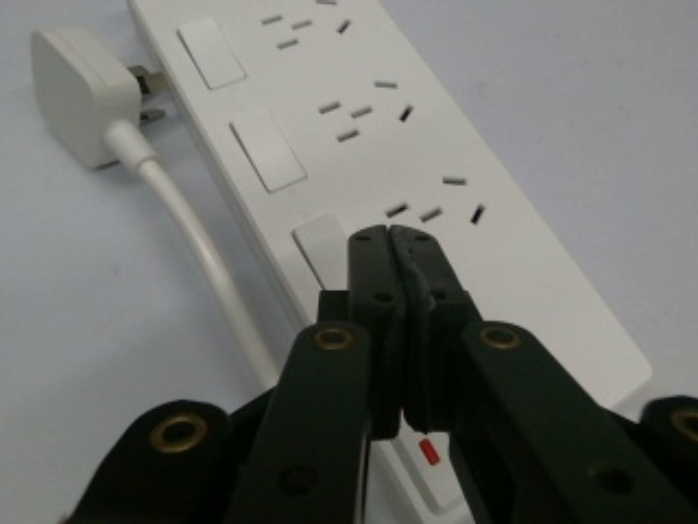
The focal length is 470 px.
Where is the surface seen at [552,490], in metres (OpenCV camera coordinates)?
(0.022, 0.024, 0.049)

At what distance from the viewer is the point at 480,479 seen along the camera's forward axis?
0.070 m

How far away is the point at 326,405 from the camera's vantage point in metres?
0.059

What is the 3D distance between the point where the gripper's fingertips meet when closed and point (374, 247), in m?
0.019

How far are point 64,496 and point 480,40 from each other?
237mm

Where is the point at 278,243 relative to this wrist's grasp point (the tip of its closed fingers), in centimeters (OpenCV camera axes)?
(-3.3, -1.2, 3.0)

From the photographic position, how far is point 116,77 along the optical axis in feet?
0.483

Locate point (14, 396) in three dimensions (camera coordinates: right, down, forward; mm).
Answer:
(-99, 40, 140)

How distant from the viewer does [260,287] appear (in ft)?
0.532

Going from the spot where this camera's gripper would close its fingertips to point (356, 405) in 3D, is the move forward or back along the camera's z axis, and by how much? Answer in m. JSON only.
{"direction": "back", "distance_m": 0.053}

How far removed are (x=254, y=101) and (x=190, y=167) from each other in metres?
0.037

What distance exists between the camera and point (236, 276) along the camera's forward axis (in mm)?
162

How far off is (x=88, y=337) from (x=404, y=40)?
15.3cm

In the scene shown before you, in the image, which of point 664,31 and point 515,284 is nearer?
point 515,284

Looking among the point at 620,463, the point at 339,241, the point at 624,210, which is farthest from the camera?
the point at 624,210

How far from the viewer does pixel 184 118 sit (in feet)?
0.566

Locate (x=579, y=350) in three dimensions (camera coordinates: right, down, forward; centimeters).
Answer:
(6.9, 2.7, 14.1)

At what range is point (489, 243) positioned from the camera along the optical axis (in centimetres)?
15.1

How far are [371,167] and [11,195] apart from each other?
0.125 metres

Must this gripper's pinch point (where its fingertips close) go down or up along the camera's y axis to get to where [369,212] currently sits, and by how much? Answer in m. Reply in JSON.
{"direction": "up", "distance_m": 0.022}

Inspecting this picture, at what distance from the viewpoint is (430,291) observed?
8.1 centimetres

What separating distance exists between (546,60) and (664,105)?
0.059 meters

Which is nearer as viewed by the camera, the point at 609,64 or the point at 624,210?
the point at 624,210

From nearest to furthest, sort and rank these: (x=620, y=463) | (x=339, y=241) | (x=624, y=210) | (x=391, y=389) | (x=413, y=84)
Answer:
(x=620, y=463), (x=391, y=389), (x=339, y=241), (x=413, y=84), (x=624, y=210)

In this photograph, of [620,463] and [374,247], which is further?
[374,247]

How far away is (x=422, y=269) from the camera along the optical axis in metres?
0.088
